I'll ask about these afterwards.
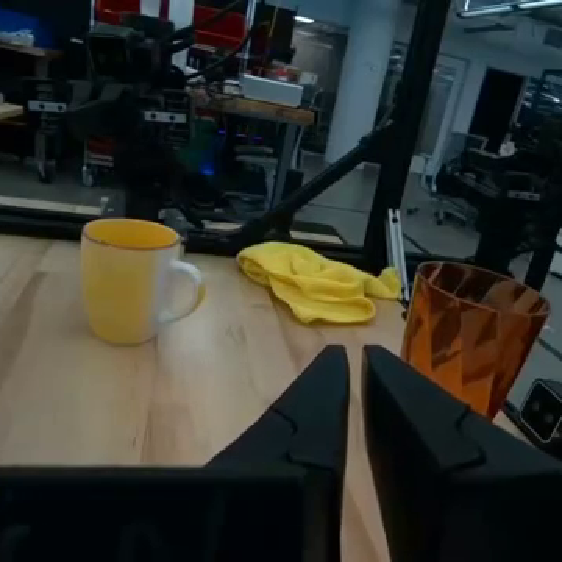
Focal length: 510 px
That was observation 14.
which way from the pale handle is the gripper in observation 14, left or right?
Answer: Right.
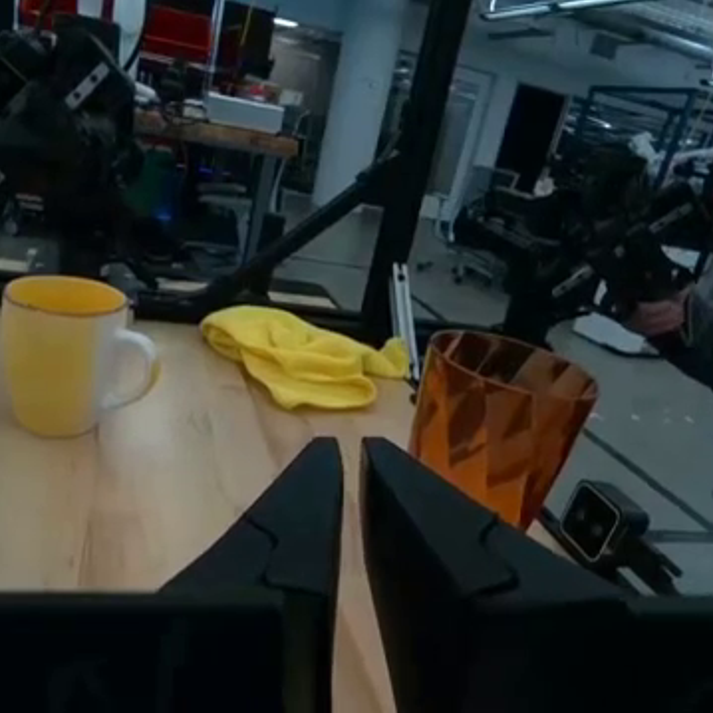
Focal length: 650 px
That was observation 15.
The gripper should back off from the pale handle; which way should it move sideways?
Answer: Right.
